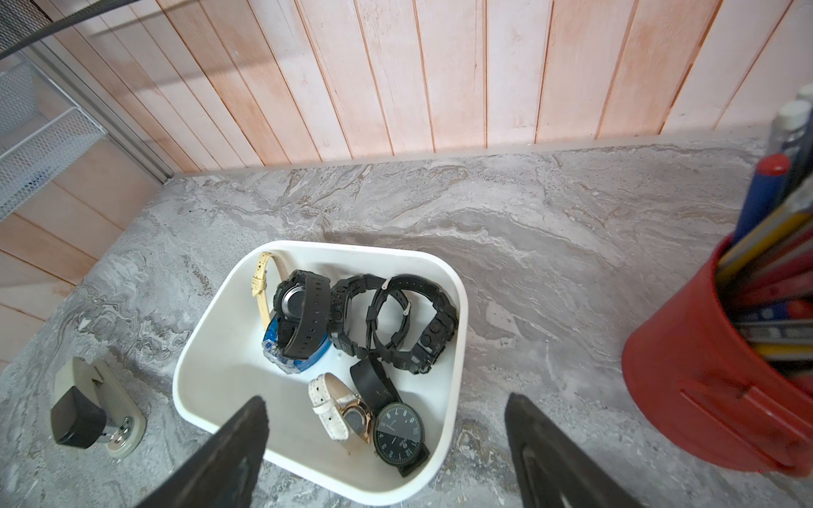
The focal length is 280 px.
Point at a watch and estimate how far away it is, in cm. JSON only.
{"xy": [416, 360], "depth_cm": 21.8}
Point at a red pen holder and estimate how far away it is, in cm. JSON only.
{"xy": [709, 394], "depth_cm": 14.1}
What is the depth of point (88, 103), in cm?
51.3
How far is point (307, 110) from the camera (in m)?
0.445
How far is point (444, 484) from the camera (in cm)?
21.2
